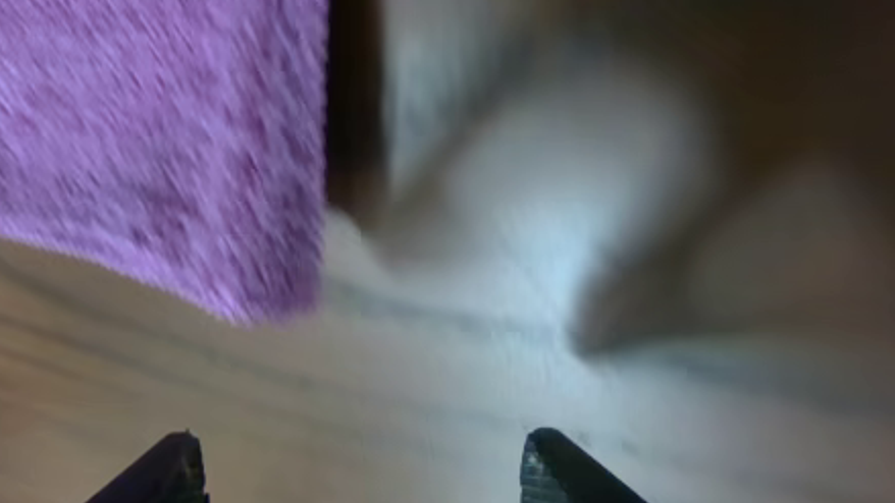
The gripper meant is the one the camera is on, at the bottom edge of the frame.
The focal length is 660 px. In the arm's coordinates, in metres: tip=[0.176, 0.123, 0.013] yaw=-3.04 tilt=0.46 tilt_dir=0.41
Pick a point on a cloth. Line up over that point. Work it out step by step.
Cloth: pixel (19, 47)
Spot straight below the gripper: (423, 358)
Gap right in the image ≈ -0.080 m
Gap up in the image ≈ 0.046 m
Image right, in the arm's axes = (cos(yaw), sin(yaw)) = (cos(-3.04), sin(-3.04)) = (-0.995, -0.101)
Image up, in the arm's axes = (-sin(yaw), cos(yaw)) = (0.101, -0.995)
Move = gap right * image right + gap up * image up = -0.080 * (-0.995, -0.101) + 0.046 * (0.101, -0.995) = (0.084, -0.038) m
Goal = tip + move = (0.176, 0.123) + (0.084, -0.038) = (0.260, 0.085) m
Distance to move = sqrt(0.084^2 + (-0.038)^2) = 0.092 m
Already lined up (within 0.02 m)? 0.092 >= 0.02, so no
